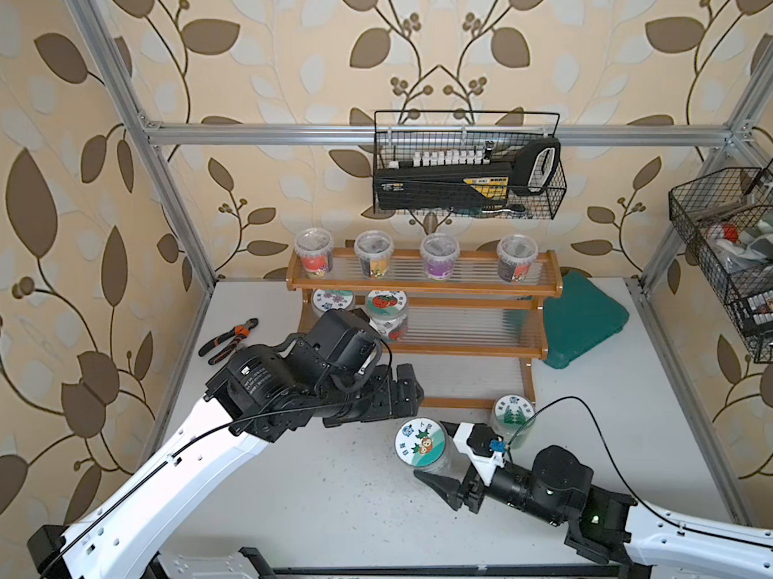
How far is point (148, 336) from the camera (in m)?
0.999
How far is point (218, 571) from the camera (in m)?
0.570
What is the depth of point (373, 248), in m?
0.804
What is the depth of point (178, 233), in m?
1.115
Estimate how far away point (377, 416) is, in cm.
55.8
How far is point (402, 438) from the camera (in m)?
0.695
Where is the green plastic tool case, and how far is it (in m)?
(578, 318), 0.764 m
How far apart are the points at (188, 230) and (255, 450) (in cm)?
87.7
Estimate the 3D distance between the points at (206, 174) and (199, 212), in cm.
12.0
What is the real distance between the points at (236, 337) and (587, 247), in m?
0.906
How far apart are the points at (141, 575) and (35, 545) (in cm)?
9.2
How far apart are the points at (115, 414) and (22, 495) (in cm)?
22.8
